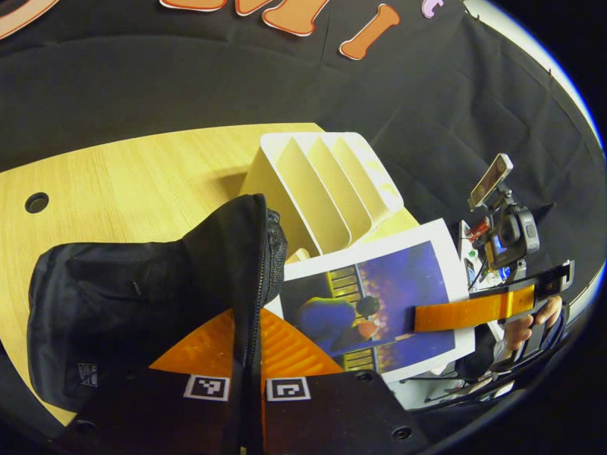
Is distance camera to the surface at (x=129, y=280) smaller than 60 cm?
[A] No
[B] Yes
[B]
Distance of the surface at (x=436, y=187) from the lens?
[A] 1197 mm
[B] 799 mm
[A]
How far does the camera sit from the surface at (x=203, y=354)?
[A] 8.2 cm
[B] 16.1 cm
[A]
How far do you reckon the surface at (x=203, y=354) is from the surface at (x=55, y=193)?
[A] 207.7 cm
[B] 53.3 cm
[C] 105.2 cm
[B]
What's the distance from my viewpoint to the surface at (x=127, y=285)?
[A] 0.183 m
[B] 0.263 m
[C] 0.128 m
[B]
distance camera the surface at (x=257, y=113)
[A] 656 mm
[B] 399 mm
[A]
